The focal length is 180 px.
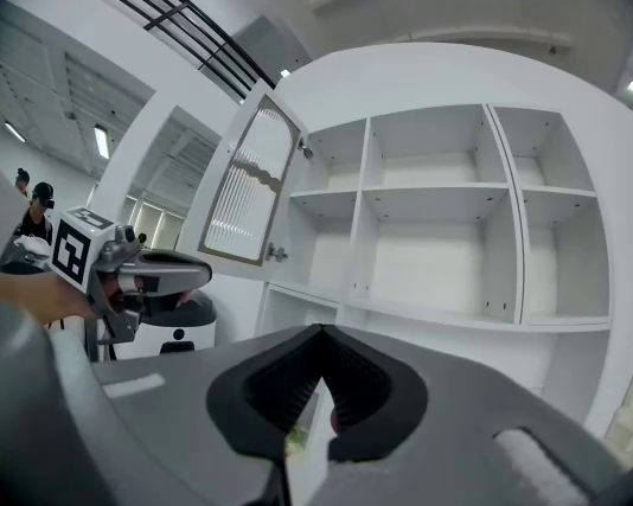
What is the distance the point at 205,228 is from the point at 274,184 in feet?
0.882

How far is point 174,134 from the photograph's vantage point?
4.791 ft

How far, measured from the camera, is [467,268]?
473mm

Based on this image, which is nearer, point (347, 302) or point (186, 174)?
point (347, 302)

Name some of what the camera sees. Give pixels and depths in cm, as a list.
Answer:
- door (244, 197): 48.5 cm

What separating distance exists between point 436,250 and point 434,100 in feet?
2.525

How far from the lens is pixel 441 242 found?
531 millimetres

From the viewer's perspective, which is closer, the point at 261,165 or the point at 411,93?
the point at 261,165

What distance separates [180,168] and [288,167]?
2742 millimetres

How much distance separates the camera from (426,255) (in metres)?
0.554

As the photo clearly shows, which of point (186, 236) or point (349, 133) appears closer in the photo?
point (186, 236)

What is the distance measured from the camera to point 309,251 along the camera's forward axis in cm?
76.6

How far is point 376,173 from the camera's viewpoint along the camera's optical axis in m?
0.594

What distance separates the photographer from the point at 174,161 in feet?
6.654

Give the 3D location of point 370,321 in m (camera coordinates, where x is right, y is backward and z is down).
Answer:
(0.191, -0.609, 0.248)

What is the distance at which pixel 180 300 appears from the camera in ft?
0.702

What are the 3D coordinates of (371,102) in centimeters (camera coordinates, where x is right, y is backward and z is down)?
(31.3, -80.5, -86.4)

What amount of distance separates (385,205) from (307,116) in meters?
1.044
